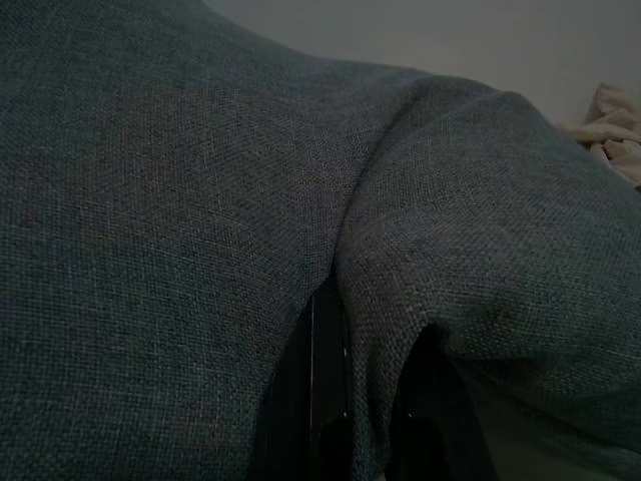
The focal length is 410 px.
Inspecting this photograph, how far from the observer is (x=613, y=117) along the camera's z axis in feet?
2.648

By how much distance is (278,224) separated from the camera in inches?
3.80

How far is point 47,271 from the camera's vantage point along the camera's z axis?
72 millimetres

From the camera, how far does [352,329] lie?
77 millimetres

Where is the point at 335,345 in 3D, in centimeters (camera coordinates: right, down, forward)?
(0.2, 2.0, 7.4)

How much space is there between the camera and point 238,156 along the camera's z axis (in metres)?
0.100

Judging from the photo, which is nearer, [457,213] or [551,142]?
[457,213]

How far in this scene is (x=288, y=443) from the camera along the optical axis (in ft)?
0.199

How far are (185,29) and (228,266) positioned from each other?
7.7 centimetres

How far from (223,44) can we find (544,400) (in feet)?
0.408

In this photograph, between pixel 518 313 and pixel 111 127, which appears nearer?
pixel 518 313

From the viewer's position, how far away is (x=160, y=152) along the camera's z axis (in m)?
0.092

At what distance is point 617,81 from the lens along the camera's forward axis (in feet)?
2.616

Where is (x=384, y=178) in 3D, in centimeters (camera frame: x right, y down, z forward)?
(1.5, -1.3, 10.0)

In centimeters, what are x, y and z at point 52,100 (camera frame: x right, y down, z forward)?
(-6.0, -2.9, 9.0)

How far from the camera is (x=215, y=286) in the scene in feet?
0.270

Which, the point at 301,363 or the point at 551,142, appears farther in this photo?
the point at 551,142

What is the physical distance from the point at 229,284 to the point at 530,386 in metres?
0.062

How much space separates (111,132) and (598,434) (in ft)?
0.402

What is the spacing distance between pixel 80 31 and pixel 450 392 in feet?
0.386

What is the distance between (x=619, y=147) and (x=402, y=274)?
83.4 centimetres
